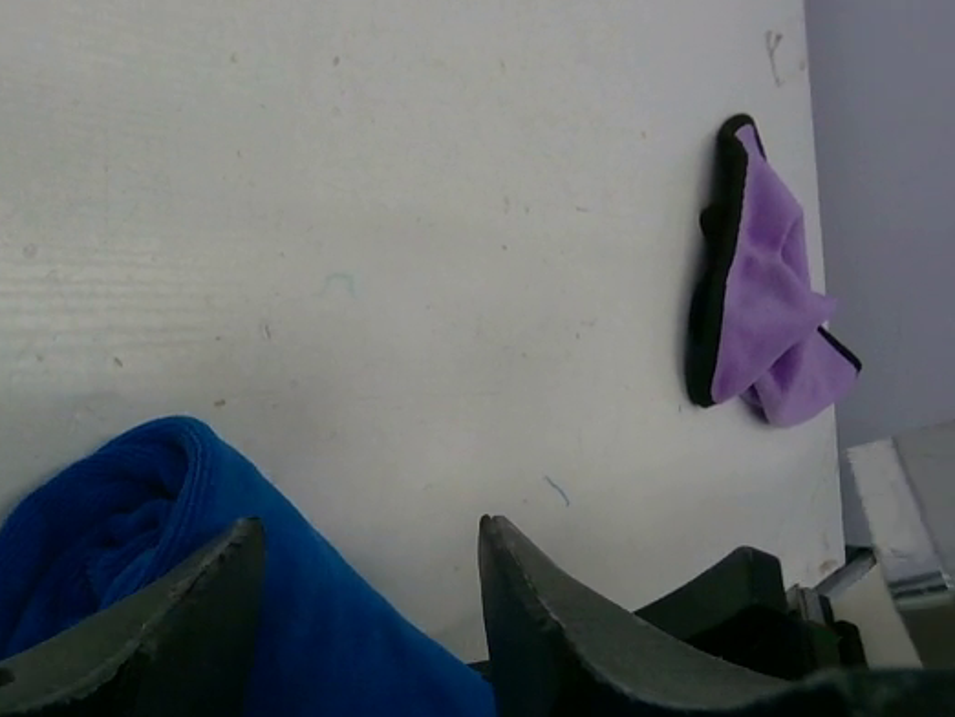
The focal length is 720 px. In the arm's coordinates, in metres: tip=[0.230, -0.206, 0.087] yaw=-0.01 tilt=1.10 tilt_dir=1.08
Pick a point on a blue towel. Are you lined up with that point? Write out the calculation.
Blue towel: at (273, 624)
Spot straight below the gripper: (272, 516)
Error right in the picture ≈ -0.006 m
Error up in the picture ≈ -0.024 m
Picture right, in the arm's axes = (cos(yaw), sin(yaw)) = (cos(-0.01), sin(-0.01)) = (1.000, -0.010)
Picture up, in the arm's axes = (-sin(yaw), cos(yaw)) = (0.010, 1.000)
Move = error right · picture right + error up · picture up = -0.006 · (1.000, -0.010) + (-0.024) · (0.010, 1.000) = (-0.006, -0.024) m
Target = tip + move = (0.230, -0.206) + (-0.006, -0.024) = (0.224, -0.230) m
Length of the move = √((-0.006)² + (-0.024)²) = 0.025 m
Lined up (within 0.02 m)? 0.025 ≥ 0.02, so no
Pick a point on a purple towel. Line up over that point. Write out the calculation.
Purple towel: at (767, 304)
Spot straight below the gripper: (272, 516)
Error right in the picture ≈ 0.350 m
Error up in the picture ≈ 0.107 m
Picture right, in the arm's axes = (cos(yaw), sin(yaw)) = (cos(-0.01), sin(-0.01)) = (1.000, -0.010)
Picture up, in the arm's axes = (-sin(yaw), cos(yaw)) = (0.010, 1.000)
Move = error right · picture right + error up · picture up = 0.350 · (1.000, -0.010) + 0.107 · (0.010, 1.000) = (0.351, 0.103) m
Target = tip + move = (0.230, -0.206) + (0.351, 0.103) = (0.581, -0.103) m
Length of the move = √(0.351² + 0.103²) = 0.366 m
Already lined up (within 0.02 m)? 0.366 ≥ 0.02, so no
